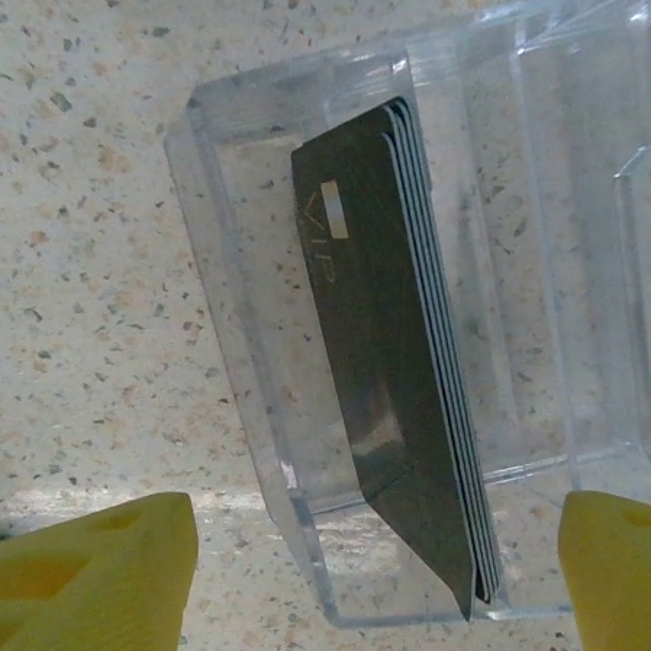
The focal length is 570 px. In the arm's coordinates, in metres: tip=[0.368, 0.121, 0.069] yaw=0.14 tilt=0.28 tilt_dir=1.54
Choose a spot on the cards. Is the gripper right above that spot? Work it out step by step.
Cards: pixel (389, 347)
Where the gripper would land: (371, 458)
Gap right in the picture ≈ 0.002 m
Gap up in the picture ≈ 0.025 m
Picture right, in the arm's axes = (cos(yaw), sin(yaw)) = (cos(0.14), sin(0.14)) = (0.990, 0.140)
Picture up, in the arm's axes = (-sin(yaw), cos(yaw)) = (-0.140, 0.990)
Move = gap right × picture right + gap up × picture up = 0.002 × (0.990, 0.140) + 0.025 × (-0.140, 0.990) = (-0.002, 0.025) m
New position = tip + move = (0.368, 0.121) + (-0.002, 0.025) = (0.366, 0.146) m
Length of the move = √((-0.002)² + 0.025²) = 0.025 m
Lined up (within 0.02 m)? 0.025 ≥ 0.02, so no
